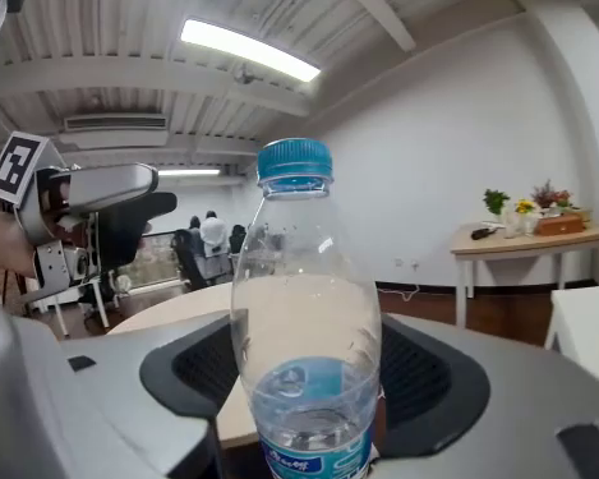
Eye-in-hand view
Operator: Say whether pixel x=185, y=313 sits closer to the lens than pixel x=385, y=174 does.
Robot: Yes.
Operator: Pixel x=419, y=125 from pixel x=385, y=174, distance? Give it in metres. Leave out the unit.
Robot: 0.68
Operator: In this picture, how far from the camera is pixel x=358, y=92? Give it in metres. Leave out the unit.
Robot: 1.97
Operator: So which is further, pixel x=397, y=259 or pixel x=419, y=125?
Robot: pixel x=397, y=259
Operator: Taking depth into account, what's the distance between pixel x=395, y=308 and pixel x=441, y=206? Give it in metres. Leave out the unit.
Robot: 1.19
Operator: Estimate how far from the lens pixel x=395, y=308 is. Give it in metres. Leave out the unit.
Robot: 1.88
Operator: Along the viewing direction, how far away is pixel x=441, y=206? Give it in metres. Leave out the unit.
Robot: 1.70
